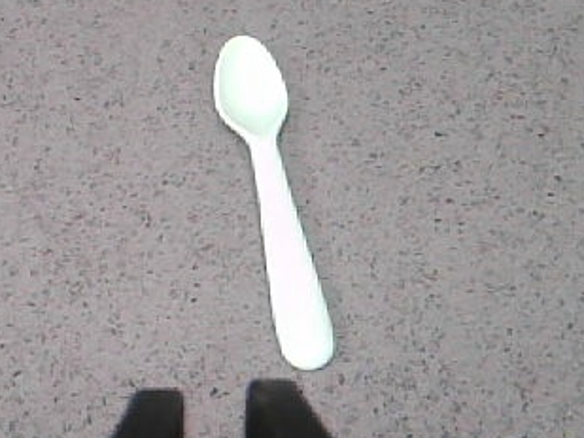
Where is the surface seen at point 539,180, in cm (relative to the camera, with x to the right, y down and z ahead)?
(10.6, -1.7, 41.4)

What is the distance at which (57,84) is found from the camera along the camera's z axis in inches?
16.65

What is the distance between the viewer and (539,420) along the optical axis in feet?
1.188

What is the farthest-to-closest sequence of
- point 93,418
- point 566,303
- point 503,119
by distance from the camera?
1. point 503,119
2. point 566,303
3. point 93,418

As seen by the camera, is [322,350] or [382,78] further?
[382,78]

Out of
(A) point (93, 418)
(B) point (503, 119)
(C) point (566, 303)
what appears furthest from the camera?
(B) point (503, 119)

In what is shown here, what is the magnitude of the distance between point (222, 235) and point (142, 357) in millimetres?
62

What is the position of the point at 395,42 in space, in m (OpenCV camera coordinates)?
(0.049, -0.083, 0.446)

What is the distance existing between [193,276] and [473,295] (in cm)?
11.3

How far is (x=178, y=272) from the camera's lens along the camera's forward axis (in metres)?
0.381

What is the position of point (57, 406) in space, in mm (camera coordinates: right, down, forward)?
(-89, 72, 351)

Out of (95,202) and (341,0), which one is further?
(341,0)

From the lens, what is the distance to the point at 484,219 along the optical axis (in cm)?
40.3

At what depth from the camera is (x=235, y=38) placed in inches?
16.72

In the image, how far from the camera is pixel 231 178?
1.327ft

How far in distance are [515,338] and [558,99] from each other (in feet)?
0.397

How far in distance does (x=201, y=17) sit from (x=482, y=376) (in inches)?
8.29

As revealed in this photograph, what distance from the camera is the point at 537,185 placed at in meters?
0.412

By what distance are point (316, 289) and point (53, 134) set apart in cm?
13.8

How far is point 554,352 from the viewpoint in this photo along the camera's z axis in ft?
1.234

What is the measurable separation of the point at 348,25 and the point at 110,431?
0.727 ft

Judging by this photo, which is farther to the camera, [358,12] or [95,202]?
[358,12]

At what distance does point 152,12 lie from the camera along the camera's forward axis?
1.467 feet
